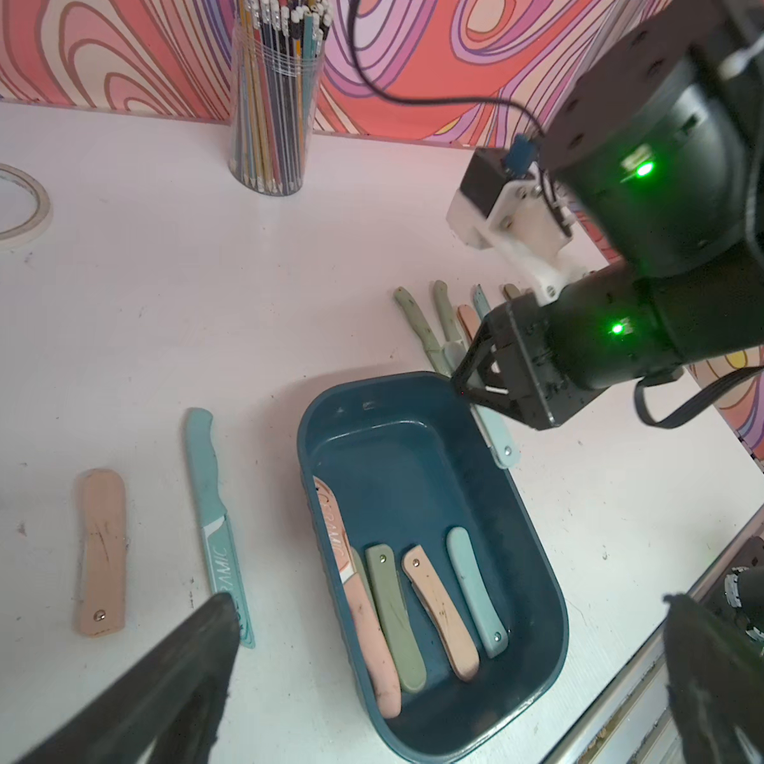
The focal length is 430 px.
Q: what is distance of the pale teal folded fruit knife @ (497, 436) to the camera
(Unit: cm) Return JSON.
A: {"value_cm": 36.3}
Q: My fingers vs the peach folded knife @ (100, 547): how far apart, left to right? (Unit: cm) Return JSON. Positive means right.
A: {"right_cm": -22.1}
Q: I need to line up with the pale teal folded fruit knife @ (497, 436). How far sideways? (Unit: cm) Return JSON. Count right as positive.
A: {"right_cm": 4.5}
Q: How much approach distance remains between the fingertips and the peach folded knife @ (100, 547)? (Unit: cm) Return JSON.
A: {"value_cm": 13.5}
